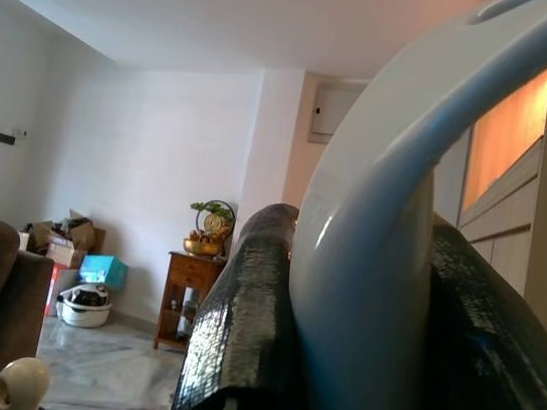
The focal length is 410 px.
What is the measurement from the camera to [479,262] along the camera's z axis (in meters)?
0.067

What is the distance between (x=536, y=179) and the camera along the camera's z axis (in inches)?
30.55

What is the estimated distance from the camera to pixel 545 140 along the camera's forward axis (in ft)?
2.501

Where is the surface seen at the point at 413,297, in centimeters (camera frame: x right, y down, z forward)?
(2.0, 1.3, 5.7)

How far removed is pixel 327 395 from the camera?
0.059 metres

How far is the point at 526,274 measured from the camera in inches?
29.58

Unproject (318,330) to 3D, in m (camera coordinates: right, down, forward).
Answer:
(0.006, 0.018, 0.058)

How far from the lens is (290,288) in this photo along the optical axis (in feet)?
0.203

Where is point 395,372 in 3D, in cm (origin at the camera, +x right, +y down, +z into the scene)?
(1.8, 2.4, 5.8)

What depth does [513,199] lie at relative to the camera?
0.889 m

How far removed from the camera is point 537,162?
2.567 ft

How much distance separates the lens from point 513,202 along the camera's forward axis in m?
0.887
